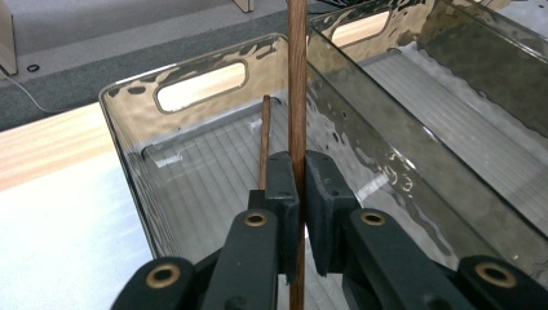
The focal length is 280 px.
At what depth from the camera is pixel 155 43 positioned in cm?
146.6

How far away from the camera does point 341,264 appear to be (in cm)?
7.8

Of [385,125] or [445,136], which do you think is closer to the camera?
[385,125]

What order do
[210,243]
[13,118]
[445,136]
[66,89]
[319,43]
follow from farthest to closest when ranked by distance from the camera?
[66,89], [13,118], [445,136], [319,43], [210,243]

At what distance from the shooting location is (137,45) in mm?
1452

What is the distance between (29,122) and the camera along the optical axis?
1147 millimetres

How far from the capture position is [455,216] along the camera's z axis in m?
0.156

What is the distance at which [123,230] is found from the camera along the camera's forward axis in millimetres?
218

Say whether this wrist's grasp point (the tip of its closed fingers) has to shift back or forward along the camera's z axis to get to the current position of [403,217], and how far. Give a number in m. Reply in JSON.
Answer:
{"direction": "forward", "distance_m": 0.082}

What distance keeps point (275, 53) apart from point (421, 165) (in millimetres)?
157

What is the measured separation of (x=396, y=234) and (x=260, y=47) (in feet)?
0.716

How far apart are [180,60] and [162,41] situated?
189mm

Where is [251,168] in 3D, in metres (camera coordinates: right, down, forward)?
(-0.020, 0.012, 0.253)

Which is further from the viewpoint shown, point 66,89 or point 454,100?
point 66,89

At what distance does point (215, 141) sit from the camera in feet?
0.883

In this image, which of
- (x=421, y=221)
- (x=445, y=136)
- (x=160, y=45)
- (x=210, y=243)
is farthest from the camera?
(x=160, y=45)

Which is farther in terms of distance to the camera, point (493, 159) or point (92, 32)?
point (92, 32)

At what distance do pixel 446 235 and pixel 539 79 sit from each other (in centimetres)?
19.6

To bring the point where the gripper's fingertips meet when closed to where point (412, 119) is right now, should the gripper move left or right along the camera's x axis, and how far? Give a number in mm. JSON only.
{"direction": "right", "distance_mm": 87}

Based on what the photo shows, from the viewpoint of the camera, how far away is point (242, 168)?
0.830ft

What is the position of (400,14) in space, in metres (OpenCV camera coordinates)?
(0.145, -0.162, 0.320)

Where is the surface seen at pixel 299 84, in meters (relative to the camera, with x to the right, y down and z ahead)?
(0.008, -0.022, 0.086)

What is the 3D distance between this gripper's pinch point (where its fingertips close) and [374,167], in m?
0.109

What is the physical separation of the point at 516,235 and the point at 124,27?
1842 millimetres

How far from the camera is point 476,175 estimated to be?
16.9 cm

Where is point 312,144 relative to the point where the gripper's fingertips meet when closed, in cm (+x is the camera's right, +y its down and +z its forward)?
(2.7, -1.8, 15.5)

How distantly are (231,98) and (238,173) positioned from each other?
0.078 m
